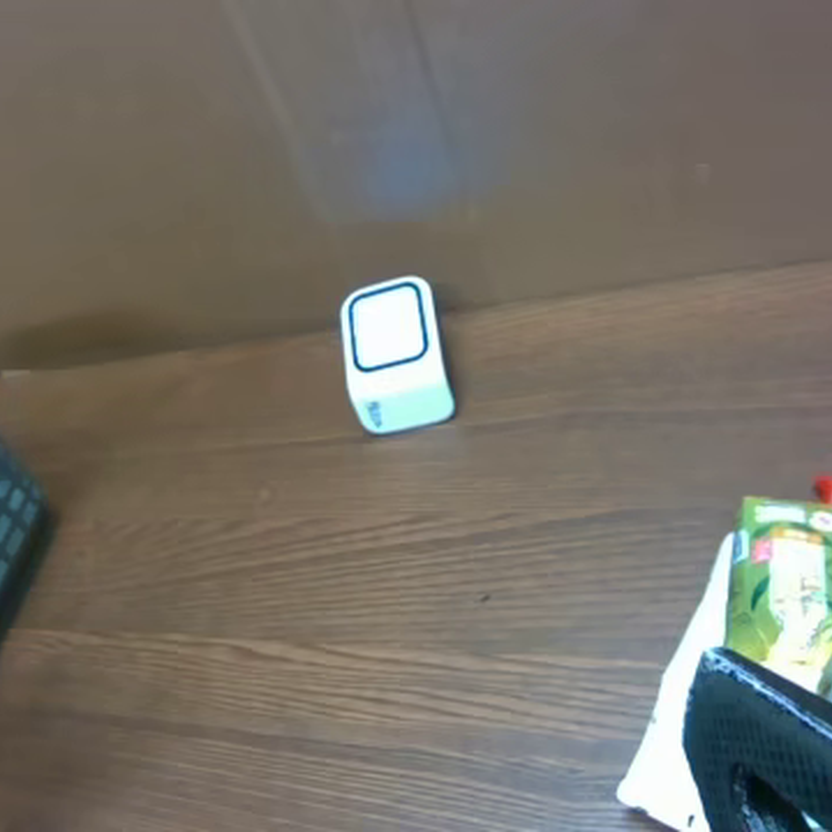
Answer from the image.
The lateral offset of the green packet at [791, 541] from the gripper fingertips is 26.5 centimeters right.
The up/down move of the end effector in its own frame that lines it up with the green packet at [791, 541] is 17.0 centimeters down.
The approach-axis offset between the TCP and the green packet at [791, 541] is 28.3 centimeters.
